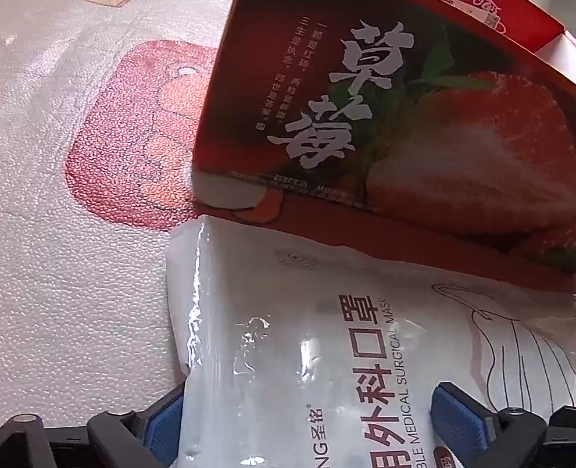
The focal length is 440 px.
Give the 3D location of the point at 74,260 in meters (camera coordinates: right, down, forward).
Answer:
(-0.092, 0.009, 0.171)

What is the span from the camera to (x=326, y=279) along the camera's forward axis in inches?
6.50

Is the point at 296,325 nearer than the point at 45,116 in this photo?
Yes

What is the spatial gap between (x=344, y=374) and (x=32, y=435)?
0.330ft

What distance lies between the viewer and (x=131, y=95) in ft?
0.798

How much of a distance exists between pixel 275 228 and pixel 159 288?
0.067 m

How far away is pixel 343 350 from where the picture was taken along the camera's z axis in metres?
0.146

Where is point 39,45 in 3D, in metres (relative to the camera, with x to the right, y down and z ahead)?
(-0.174, -0.136, 0.247)

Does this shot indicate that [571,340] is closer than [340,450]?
No

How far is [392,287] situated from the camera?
172 millimetres

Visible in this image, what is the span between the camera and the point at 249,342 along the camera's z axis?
14.0cm

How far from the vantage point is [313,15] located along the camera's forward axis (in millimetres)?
154

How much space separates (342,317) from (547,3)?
0.922 m

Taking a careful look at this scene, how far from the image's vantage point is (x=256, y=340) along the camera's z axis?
0.141m

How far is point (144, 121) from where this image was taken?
9.19 inches

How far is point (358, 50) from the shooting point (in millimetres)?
165

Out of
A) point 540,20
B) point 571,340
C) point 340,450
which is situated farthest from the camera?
point 540,20

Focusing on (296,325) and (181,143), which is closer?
(296,325)

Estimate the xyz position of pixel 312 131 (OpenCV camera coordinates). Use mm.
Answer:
(11, -48, 200)

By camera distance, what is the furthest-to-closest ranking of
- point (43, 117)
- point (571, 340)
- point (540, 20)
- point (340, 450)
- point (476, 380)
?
point (540, 20) → point (43, 117) → point (571, 340) → point (476, 380) → point (340, 450)

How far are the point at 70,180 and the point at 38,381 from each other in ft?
0.326

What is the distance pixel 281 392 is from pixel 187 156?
0.467 feet

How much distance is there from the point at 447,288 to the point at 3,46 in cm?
32.4
